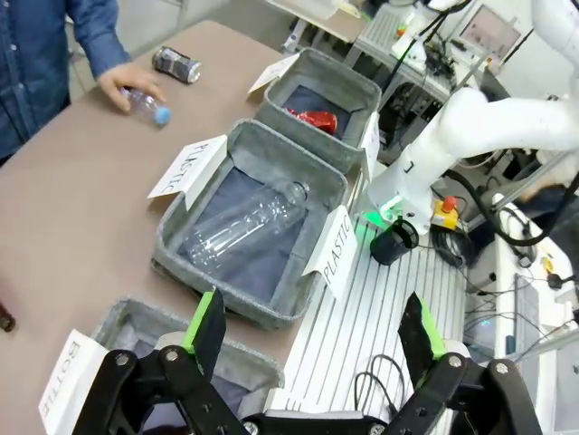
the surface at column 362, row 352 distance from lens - 66.2 centimetres
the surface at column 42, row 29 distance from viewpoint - 38.6 centimetres
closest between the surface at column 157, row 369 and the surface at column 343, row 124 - the surface at column 157, row 369
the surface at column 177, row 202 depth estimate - 41.6 centimetres
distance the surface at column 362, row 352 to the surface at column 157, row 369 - 64.7 centimetres
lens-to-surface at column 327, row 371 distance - 61.3 centimetres
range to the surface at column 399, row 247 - 74.7 centimetres
